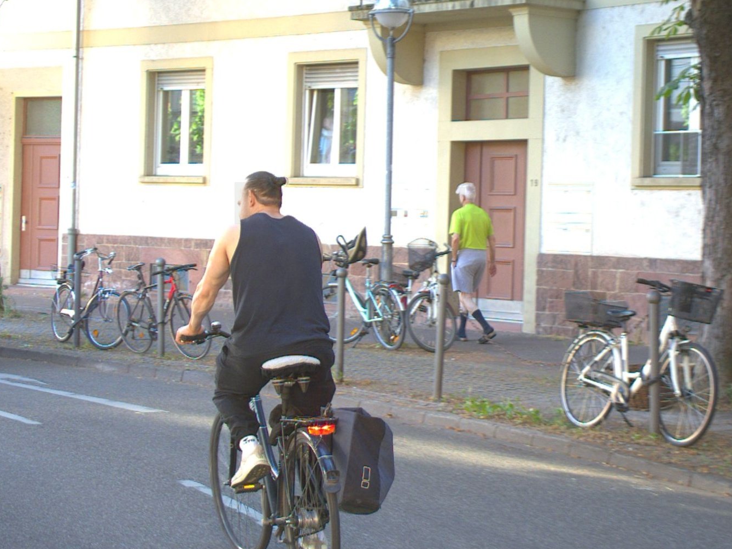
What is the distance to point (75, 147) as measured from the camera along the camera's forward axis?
29685 mm

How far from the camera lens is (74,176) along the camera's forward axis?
29.7 meters

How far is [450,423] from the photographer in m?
14.5

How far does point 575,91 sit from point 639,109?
1069 mm

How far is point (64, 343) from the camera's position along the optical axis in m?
21.0

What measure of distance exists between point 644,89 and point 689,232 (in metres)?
1.74

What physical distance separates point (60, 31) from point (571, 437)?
17374 mm

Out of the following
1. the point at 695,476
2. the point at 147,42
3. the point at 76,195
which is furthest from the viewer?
the point at 76,195

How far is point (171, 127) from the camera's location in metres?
27.6

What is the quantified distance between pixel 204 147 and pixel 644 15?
8373mm

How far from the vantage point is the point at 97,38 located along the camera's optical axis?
28.2 m

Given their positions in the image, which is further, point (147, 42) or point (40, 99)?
point (40, 99)

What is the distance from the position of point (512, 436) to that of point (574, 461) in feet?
4.09

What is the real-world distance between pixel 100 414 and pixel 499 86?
10453 mm

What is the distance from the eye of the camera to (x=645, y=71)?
20.9 meters

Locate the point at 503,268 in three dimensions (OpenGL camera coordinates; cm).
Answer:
(154, 7, -2103)

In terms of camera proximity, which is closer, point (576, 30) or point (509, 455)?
point (509, 455)

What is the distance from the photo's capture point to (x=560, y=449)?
43.2ft

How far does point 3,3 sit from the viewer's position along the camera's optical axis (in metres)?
24.2

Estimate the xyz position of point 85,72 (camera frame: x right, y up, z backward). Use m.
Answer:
(-4.28, 3.05, -28.49)

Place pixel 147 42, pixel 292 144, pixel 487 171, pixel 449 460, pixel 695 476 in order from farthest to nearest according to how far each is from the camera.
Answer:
pixel 147 42 → pixel 292 144 → pixel 487 171 → pixel 449 460 → pixel 695 476

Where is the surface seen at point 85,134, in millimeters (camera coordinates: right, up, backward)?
(-4285, 2116, -28476)

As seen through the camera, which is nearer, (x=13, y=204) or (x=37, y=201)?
(x=13, y=204)
